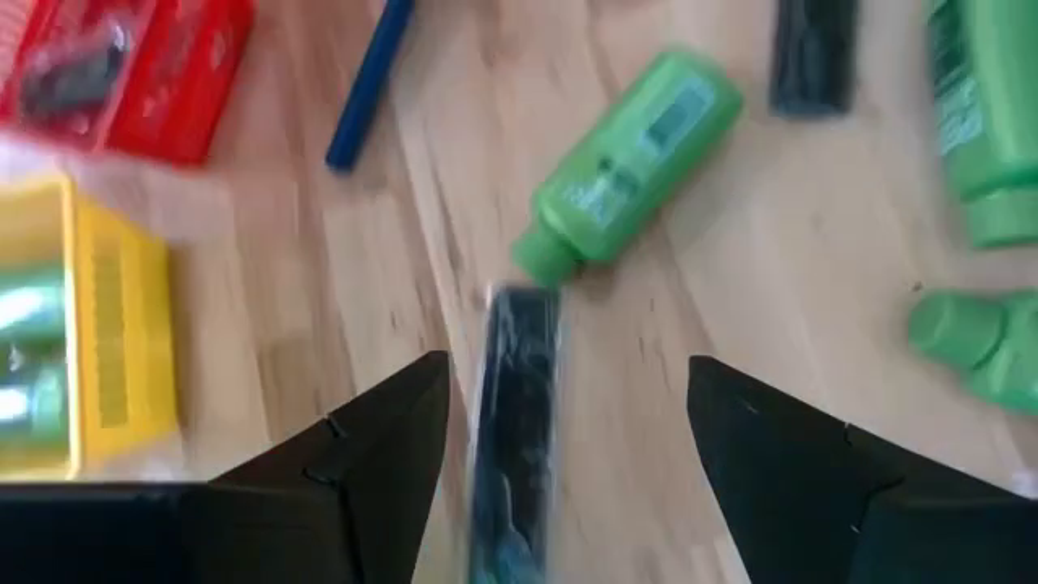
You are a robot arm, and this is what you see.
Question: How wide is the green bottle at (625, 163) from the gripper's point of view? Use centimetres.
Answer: 3.6 centimetres.

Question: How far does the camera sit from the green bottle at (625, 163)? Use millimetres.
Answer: 178 millimetres.

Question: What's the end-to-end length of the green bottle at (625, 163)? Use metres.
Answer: 0.097 metres.

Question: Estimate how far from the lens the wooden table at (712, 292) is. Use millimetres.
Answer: 193 millimetres.

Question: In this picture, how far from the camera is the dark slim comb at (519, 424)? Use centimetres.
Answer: 19.7 centimetres.

